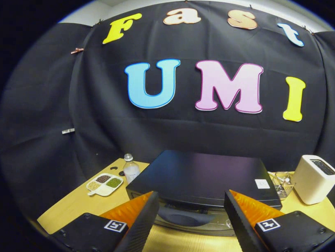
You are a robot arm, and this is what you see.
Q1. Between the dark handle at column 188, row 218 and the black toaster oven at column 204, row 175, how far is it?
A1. roughly 0.124 meters

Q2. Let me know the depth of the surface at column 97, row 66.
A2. roughly 0.770 meters

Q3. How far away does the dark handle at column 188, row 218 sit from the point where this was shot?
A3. roughly 0.185 meters

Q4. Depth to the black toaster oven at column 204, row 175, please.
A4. roughly 0.282 meters

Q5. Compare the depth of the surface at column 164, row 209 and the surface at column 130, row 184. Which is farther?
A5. the surface at column 130, row 184

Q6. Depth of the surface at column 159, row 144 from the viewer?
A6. roughly 0.785 meters

